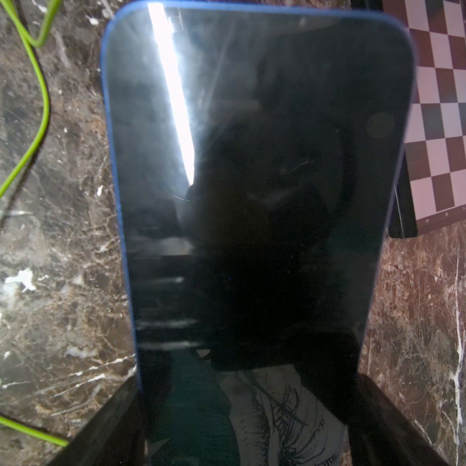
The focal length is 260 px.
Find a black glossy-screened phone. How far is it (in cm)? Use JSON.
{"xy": [258, 101], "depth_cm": 5.8}
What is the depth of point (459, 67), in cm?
26.8
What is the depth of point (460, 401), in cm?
30.8
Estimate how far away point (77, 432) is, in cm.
14.6
